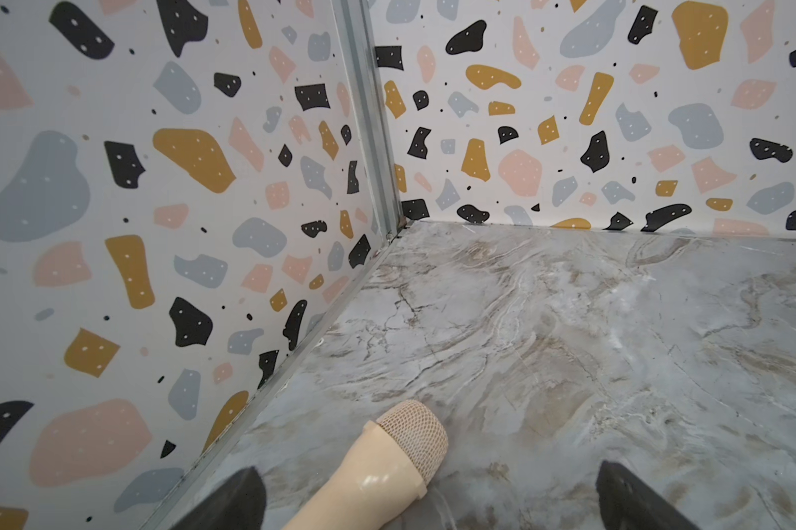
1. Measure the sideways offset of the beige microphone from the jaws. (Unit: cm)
I'd say 2.4 centimeters to the left.
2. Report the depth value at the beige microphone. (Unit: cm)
17.4 centimeters from the camera.
